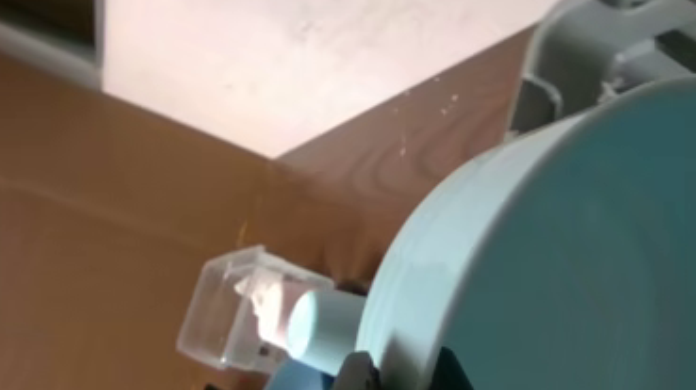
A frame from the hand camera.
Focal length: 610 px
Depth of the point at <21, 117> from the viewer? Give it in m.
I'd estimate 1.160 m.
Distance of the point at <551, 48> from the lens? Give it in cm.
I'd say 29.1 cm.
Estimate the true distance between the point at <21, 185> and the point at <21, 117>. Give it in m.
That's roughly 0.123 m.
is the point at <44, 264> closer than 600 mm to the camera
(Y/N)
N
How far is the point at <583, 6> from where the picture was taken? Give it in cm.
That's 27.2 cm.
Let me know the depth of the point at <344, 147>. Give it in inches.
The camera is 34.2 in from the point at <344, 147>.
